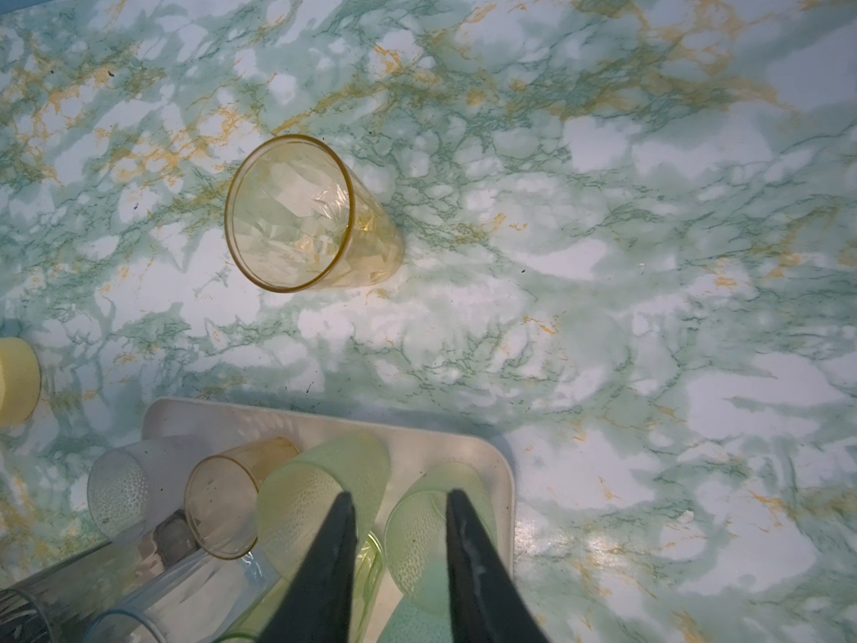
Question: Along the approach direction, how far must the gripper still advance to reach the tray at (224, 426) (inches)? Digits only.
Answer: 8.9

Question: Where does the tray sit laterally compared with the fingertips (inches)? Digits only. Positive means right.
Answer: -6.8

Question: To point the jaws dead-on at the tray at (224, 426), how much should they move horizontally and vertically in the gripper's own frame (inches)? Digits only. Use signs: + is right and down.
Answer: [-6.8, 7.7]

